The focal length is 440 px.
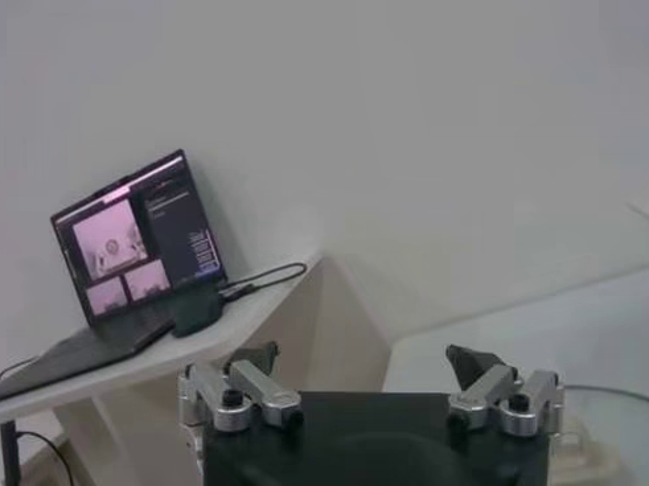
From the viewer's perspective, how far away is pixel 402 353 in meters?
0.71

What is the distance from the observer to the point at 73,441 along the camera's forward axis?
86.7 centimetres

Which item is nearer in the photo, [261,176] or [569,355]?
[569,355]

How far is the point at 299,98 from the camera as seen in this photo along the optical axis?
28.55 inches

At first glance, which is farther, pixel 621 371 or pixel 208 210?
pixel 208 210

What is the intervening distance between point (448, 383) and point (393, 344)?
0.665 feet

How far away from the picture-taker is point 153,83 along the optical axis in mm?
796

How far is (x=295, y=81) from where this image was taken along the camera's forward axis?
0.72m

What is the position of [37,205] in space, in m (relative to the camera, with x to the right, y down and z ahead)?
(-0.599, -0.079, 0.934)

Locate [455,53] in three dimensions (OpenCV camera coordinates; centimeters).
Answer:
(19.6, -28.4, 64.1)

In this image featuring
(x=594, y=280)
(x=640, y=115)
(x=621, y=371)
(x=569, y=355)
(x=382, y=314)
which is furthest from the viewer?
(x=382, y=314)

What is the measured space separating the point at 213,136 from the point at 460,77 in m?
0.43

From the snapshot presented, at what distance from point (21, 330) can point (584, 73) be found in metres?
1.24

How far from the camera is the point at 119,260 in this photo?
0.88 m

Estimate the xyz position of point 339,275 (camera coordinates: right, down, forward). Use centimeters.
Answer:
(2.7, 5.8, 77.6)

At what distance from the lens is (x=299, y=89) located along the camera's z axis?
0.72m

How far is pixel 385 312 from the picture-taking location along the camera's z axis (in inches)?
30.17

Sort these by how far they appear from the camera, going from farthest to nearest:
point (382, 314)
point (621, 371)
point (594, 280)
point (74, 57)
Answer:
point (74, 57) → point (382, 314) → point (594, 280) → point (621, 371)

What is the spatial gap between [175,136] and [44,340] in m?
0.59

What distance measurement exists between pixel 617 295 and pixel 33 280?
1132 mm

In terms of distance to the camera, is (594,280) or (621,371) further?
(594,280)

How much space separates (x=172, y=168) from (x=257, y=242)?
0.20m

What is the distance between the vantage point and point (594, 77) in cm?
59.6
